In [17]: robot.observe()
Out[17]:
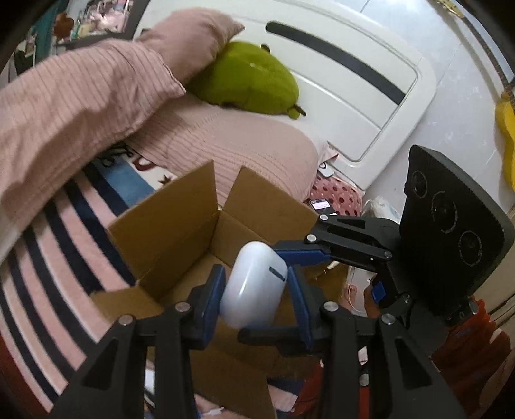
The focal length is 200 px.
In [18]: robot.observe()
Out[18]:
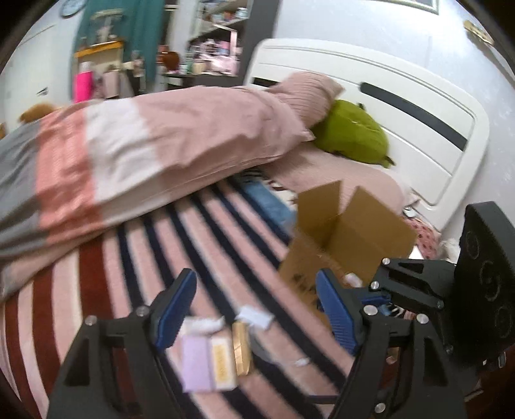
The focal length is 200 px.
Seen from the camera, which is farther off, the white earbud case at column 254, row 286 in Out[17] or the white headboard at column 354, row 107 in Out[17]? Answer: the white headboard
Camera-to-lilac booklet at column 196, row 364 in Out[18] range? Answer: 20.6 centimetres
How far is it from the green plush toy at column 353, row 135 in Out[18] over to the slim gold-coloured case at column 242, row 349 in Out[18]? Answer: 70.5 centimetres
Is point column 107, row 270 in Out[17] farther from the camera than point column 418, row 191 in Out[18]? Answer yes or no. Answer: no
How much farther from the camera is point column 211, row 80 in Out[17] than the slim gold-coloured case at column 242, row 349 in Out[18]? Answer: 19.7 centimetres
